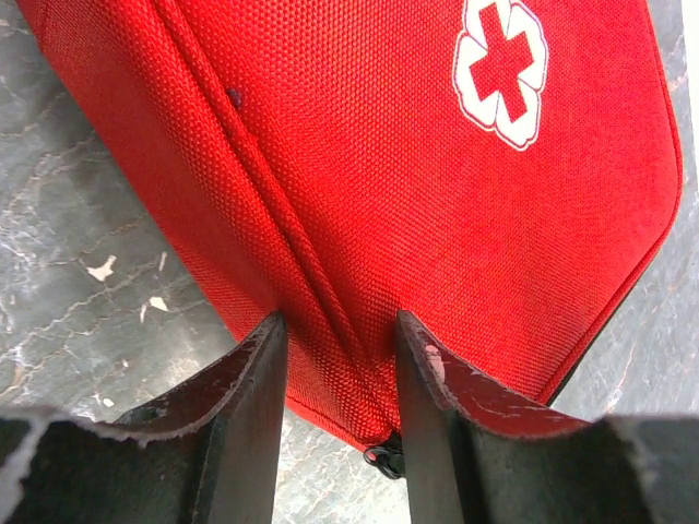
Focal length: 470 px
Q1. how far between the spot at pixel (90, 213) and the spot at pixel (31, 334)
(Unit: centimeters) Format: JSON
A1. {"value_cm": 4.8}

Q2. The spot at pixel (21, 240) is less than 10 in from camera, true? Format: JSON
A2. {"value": true}

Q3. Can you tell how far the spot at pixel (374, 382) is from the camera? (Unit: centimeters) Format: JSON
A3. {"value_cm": 13.6}

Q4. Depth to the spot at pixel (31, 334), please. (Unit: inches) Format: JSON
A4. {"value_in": 6.6}

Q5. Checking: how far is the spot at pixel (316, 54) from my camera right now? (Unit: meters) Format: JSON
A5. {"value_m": 0.122}

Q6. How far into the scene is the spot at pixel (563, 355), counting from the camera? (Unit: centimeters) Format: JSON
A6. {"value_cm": 19.1}

